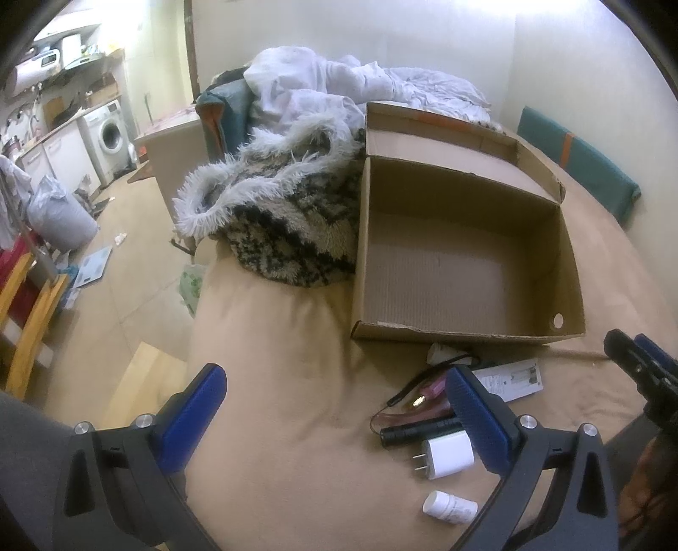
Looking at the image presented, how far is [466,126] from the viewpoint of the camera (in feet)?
1.145

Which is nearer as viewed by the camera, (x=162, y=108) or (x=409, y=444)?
(x=409, y=444)

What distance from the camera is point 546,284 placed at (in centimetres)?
28.4

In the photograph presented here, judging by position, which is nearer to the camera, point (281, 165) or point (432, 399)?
point (432, 399)

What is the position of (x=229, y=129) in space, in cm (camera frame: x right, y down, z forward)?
(-21.8, -32.4, 42.9)

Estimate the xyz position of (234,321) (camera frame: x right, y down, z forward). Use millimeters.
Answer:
(-124, 40, 296)

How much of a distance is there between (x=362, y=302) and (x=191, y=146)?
0.766 meters

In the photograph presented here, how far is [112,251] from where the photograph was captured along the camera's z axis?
3.412 feet

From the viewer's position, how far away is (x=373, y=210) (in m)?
0.347

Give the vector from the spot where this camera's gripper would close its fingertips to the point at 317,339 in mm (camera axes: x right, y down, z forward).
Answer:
(-21, 21, 154)

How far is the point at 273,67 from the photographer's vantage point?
47.5cm

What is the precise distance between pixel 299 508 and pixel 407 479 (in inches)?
4.01

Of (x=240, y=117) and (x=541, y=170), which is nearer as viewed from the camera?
(x=541, y=170)

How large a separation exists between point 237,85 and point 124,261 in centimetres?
107.0

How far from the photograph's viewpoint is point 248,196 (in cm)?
30.9

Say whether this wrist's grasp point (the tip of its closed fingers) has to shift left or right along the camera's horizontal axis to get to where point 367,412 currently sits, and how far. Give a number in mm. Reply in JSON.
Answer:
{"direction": "right", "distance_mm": 30}

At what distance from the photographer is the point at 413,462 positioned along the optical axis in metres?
0.200

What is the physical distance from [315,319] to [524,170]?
423 mm

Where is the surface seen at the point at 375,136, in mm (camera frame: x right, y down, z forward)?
(56, -219, 329)

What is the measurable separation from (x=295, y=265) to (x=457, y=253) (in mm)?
220

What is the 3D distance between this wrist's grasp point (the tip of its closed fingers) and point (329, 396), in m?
0.135

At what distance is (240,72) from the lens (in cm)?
52.4

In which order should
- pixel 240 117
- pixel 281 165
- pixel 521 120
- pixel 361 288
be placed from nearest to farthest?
pixel 361 288 → pixel 281 165 → pixel 240 117 → pixel 521 120

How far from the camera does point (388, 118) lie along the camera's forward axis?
0.360m

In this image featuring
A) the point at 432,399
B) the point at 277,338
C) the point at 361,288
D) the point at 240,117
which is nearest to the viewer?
the point at 361,288

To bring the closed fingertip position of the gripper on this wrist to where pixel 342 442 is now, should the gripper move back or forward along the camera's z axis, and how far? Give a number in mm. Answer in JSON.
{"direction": "forward", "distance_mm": 84}

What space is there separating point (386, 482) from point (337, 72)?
3.428 feet
